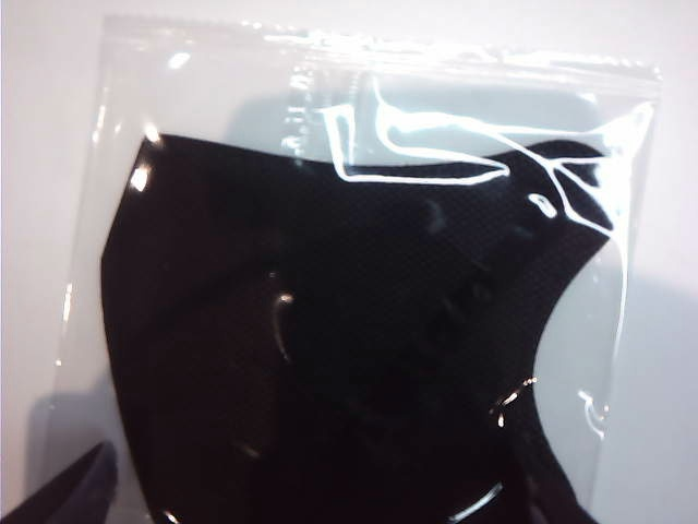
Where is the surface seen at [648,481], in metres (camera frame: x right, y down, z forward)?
(0.058, 0.044, 0.098)

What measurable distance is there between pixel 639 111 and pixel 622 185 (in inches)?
0.58

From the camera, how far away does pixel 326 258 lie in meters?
0.10

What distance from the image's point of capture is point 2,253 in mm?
108

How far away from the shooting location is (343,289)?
9.9 cm

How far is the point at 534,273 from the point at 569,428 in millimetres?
32

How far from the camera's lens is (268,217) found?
101 millimetres

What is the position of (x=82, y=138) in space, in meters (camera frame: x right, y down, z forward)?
(-0.058, -0.026, 0.106)

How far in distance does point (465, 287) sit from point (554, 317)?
0.062ft

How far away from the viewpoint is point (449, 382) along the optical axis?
0.10 metres

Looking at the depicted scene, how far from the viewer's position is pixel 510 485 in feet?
0.29

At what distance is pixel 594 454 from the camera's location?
3.89 inches

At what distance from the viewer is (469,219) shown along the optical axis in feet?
0.32

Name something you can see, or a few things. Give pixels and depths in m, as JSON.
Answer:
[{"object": "mask", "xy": [328, 361], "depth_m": 0.099}]

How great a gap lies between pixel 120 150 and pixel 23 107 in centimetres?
2.4
